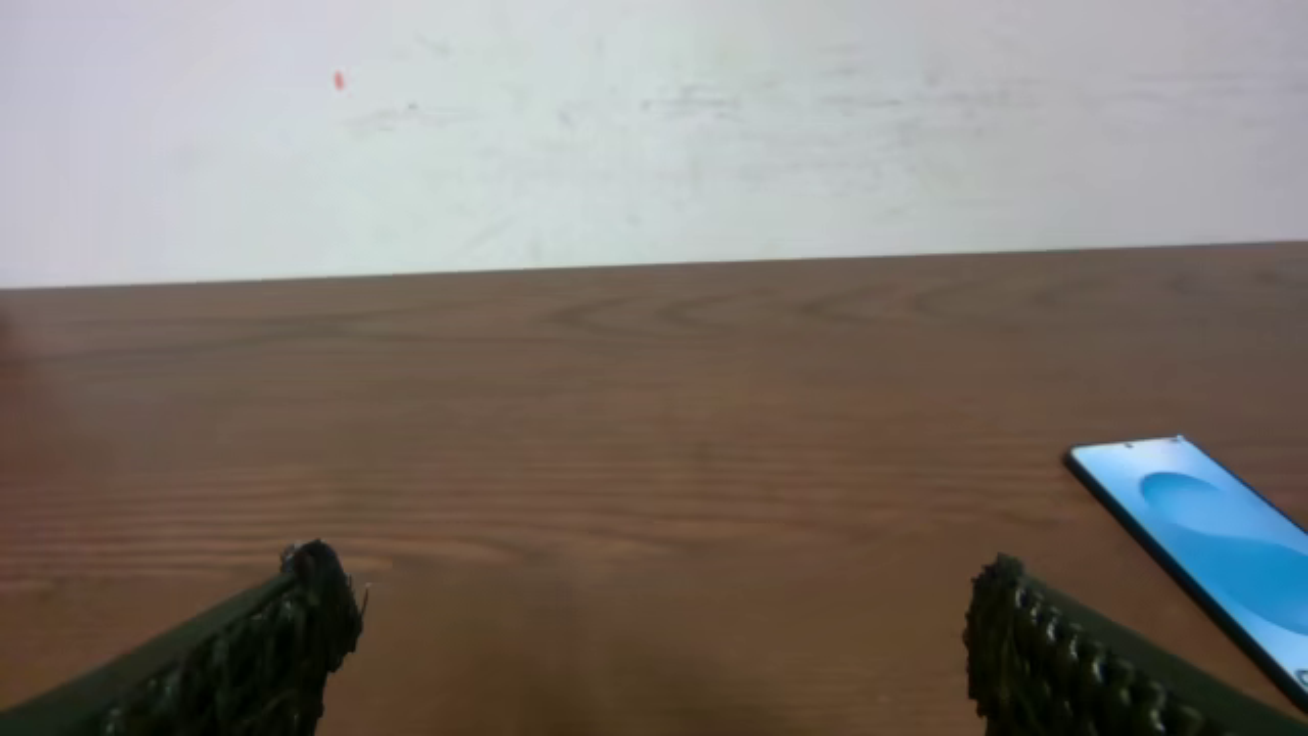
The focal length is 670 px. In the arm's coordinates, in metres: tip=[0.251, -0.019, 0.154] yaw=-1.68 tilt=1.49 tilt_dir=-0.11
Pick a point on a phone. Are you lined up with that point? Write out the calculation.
Phone: pixel (1229, 544)
Going straight down, the gripper lands: below the image
Offset right in the image: about 0.261 m
Offset up in the image: about 0.154 m
Image right, in the arm's axes = (cos(yaw), sin(yaw)) = (cos(-1.68), sin(-1.68)) = (-0.109, -0.994)
Image up, in the arm's axes = (-sin(yaw), cos(yaw)) = (0.994, -0.109)
Move = offset right * image right + offset up * image up = 0.261 * (-0.109, -0.994) + 0.154 * (0.994, -0.109) = (0.125, -0.276) m
Target = tip + move = (0.251, -0.019) + (0.125, -0.276) = (0.376, -0.295) m
Length of the move = sqrt(0.125^2 + (-0.276)^2) = 0.303 m
Lined up (within 0.02 m)? 0.303 >= 0.02, so no
